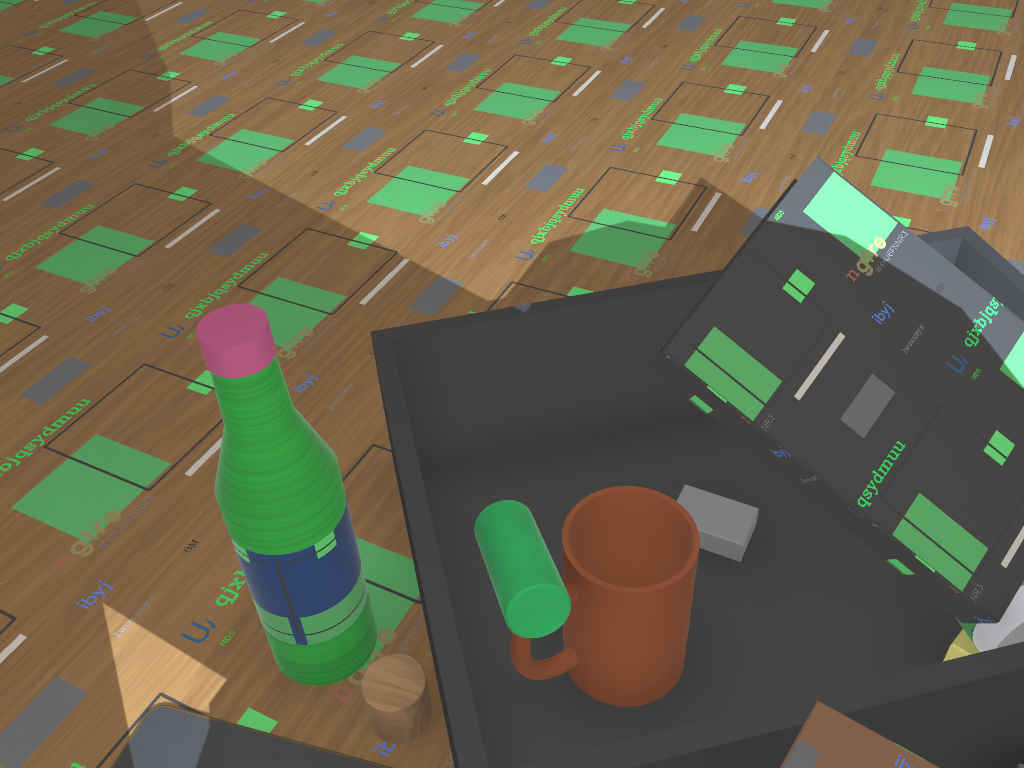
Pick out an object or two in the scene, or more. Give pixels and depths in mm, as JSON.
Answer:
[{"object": "cylinder", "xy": [521, 570], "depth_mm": 438}, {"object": "mug", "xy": [620, 623], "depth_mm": 465}]

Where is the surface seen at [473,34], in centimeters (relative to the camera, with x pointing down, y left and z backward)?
(-45.1, 5.0, -123.7)

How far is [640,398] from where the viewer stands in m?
0.654

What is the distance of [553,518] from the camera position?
24.22 inches

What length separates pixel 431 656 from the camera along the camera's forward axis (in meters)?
0.546

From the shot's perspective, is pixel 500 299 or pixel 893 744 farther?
pixel 500 299

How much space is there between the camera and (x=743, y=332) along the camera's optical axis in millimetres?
461

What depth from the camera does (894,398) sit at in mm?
465

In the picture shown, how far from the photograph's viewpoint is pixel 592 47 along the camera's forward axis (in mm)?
1189

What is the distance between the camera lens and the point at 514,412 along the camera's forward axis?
635 mm

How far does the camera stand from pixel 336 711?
1.714ft

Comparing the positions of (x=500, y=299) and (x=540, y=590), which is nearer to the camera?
(x=540, y=590)

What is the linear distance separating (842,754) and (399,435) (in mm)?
284

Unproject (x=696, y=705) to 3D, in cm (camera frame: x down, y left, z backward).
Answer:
(17.2, -9.9, -51.3)

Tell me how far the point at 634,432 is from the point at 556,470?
0.065m

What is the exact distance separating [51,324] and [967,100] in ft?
3.098

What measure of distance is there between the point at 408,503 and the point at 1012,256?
61.0cm

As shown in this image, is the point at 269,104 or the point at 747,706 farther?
the point at 269,104
